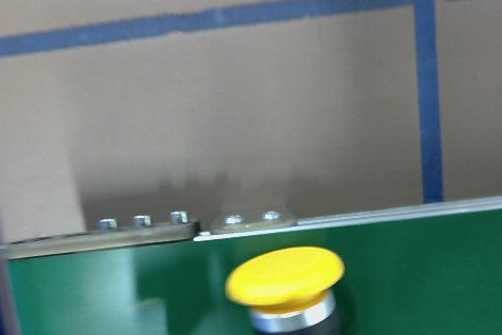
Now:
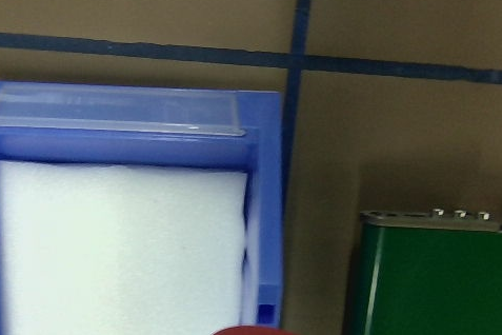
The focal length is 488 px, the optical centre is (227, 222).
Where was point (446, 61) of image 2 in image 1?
[146, 11]
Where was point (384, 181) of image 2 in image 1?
[108, 192]
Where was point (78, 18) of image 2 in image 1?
out of view
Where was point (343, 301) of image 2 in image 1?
out of view
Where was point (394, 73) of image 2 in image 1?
[79, 42]
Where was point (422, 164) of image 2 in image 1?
[153, 159]
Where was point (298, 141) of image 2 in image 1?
out of view
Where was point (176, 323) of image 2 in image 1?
out of view
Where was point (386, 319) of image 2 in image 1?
out of view
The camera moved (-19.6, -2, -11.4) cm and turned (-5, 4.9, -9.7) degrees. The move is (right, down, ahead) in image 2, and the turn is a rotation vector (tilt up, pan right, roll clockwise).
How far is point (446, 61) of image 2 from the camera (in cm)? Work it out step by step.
Match in image 1: (146, 11)
Lens distortion: small
Without the rotation = (146, 11) rotated by (5, -4.9, 9.7) degrees = (141, -60)
Disparity in x = 141 − 446 = -305 px
Pixels from centre = 141 − 227 = -86 px
Depth = (focal length × move right − pixels from centre × move ahead) ÷ disparity = (488 × (-19.6) − (-86) × (-11.4)) ÷ (-305) = (-9564.8 − 980.4) ÷ (-305) = -10545.2 ÷ (-305) = 34.6 cm
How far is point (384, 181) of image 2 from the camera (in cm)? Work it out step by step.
Match in image 1: (108, 192)
Lens distortion: small
Without the rotation = (108, 192) rotated by (5, -4.9, 9.7) degrees = (72, 124)
Disparity in x = 72 − 384 = -312 px
Pixels from centre = 72 − 227 = -155 px
Depth = (focal length × move right − pixels from centre × move ahead) ÷ disparity = (488 × (-19.6) − (-155) × (-11.4)) ÷ (-312) = (-9564.8 − 1767) ÷ (-312) = -11331.8 ÷ (-312) = 36.3 cm
